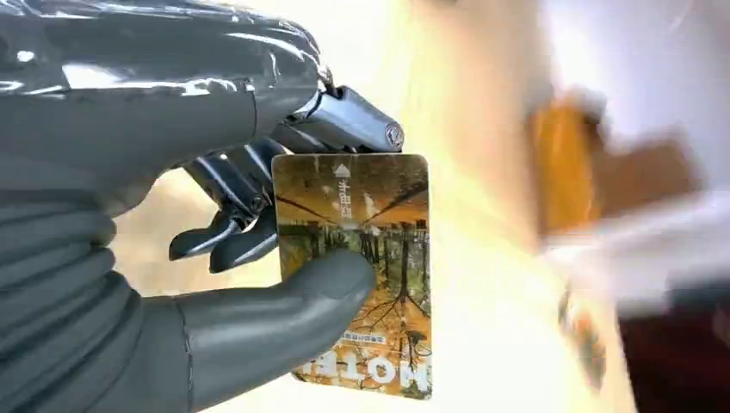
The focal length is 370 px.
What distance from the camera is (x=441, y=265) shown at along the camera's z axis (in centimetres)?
27.8

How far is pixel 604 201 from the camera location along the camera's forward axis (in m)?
0.40

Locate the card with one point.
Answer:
(380, 207)

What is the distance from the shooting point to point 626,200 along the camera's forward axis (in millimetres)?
379
